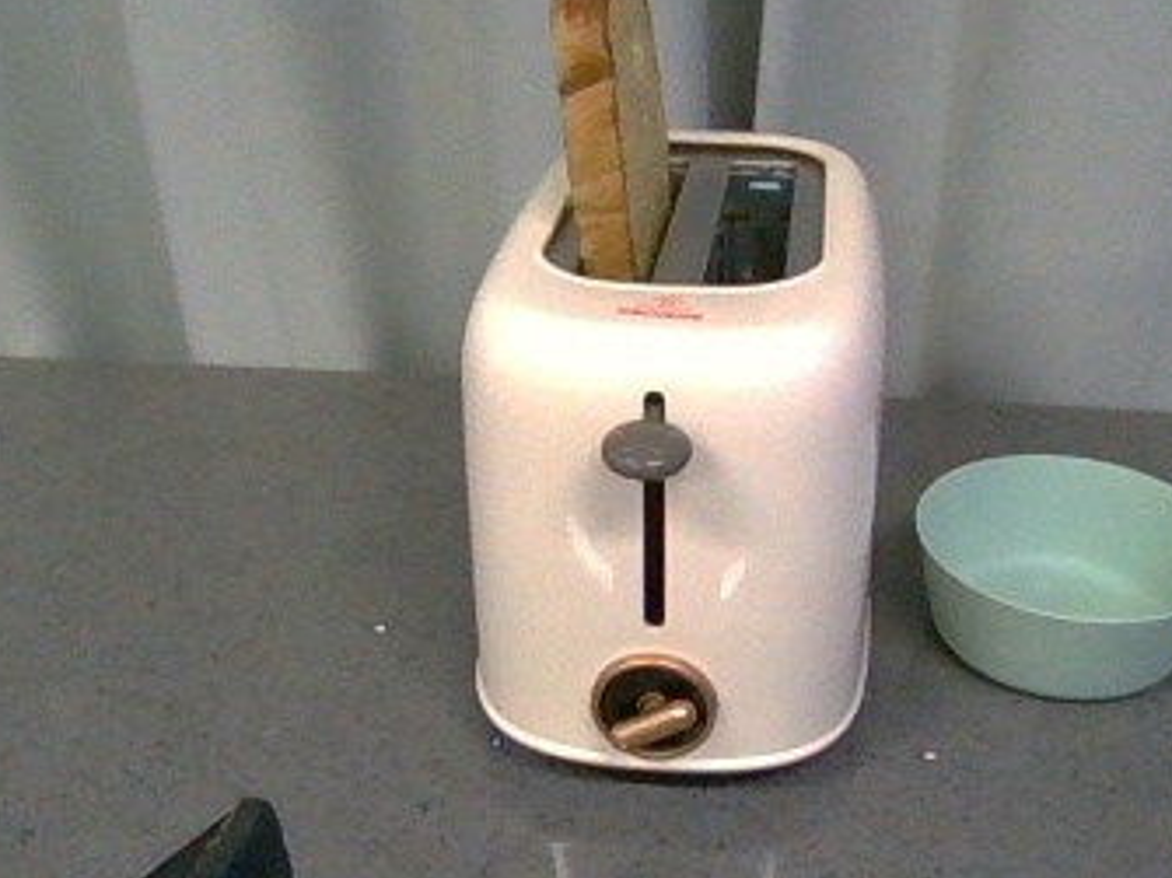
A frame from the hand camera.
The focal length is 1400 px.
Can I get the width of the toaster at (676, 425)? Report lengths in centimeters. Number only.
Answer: 12.2
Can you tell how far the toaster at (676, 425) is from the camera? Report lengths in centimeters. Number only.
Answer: 38.4
